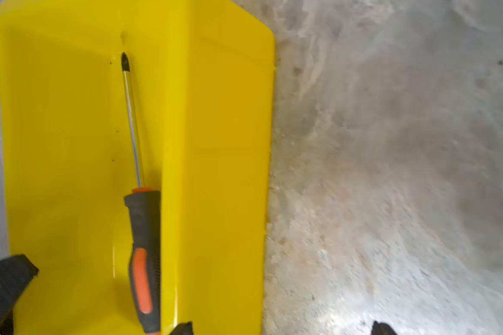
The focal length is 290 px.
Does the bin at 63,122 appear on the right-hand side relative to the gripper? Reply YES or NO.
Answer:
NO
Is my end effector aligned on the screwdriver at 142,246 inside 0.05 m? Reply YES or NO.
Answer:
NO
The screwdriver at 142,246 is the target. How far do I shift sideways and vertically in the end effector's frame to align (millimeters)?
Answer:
Left 93 mm, down 44 mm
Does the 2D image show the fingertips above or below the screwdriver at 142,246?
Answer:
Below
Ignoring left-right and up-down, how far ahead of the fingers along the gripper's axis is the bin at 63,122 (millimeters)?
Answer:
About 151 mm
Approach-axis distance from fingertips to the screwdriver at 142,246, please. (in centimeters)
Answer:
About 9.1 cm
